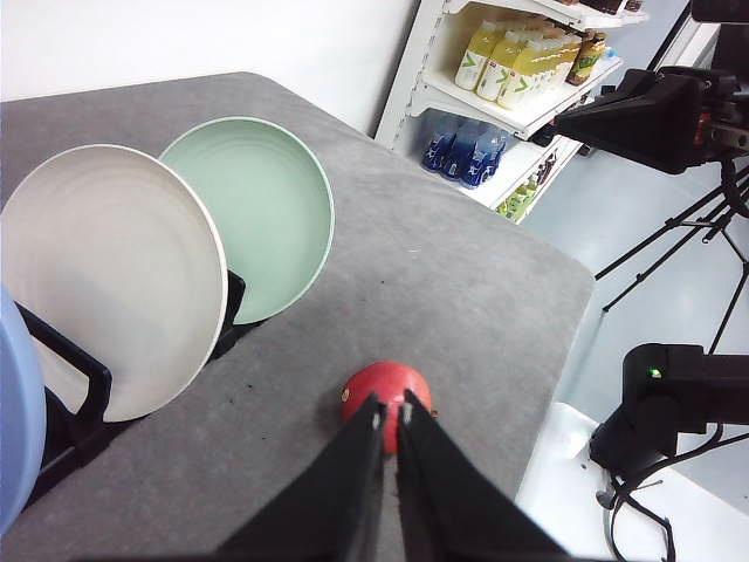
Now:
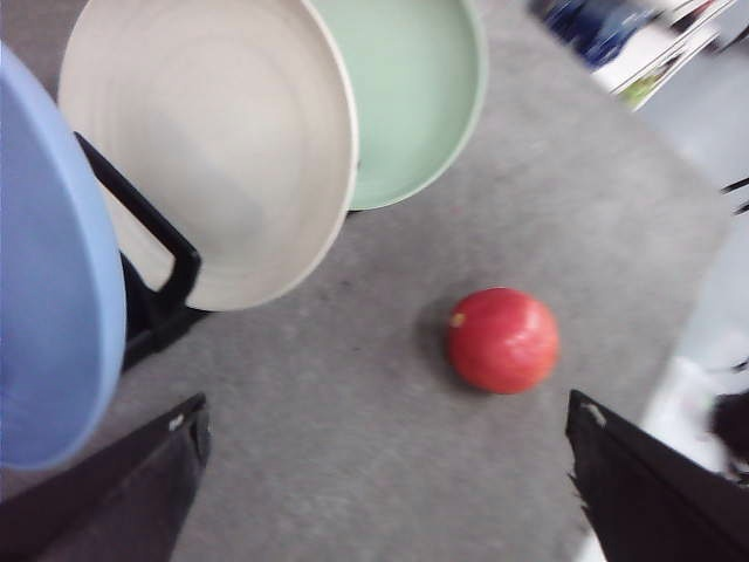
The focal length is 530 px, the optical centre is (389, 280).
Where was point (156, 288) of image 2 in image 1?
[76, 411]
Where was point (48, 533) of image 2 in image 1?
on the gripper
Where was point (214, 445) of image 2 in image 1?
[137, 538]
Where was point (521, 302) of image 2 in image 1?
[396, 369]
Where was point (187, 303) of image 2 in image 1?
[104, 419]
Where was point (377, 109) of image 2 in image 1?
[259, 241]
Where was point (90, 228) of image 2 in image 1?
[14, 345]
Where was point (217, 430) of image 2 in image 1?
[139, 525]
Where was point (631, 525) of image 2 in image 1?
on the gripper
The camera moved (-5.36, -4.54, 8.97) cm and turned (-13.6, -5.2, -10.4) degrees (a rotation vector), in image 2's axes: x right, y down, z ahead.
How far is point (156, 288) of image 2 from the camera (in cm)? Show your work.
Match in image 1: (76, 411)
Lens distortion: small
With the camera's turn undone = (76, 411) rotated by (13.6, 5.2, 10.4) degrees = (136, 230)
Shift in y = 230 - 288 = -58 px
Pixels from centre = 230 - 280 = -50 px
Depth = (focal length * move down - pixels from centre * move ahead) / shift = (530 * (-4.54) - (-50) * 8.97) / (-58) = (-2406.2 - (-448.5)) / (-58) = -1957.7 / (-58) = 33.8 cm
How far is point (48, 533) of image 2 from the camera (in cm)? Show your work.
Match in image 1: it moves with the camera, so can't triangulate
Depth ≈ 7.3 cm
